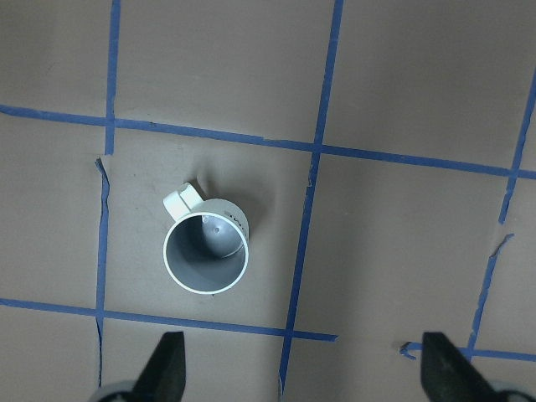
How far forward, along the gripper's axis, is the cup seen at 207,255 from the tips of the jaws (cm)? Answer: Still 30.9 cm.
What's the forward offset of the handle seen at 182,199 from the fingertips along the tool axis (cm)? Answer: About 27.3 cm along the axis.
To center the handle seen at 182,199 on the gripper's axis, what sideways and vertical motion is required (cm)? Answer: Shift 11.2 cm left and 3.0 cm up.
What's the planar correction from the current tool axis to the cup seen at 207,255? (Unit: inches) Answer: It's 3.6 in left and 1.7 in down in the gripper's frame.
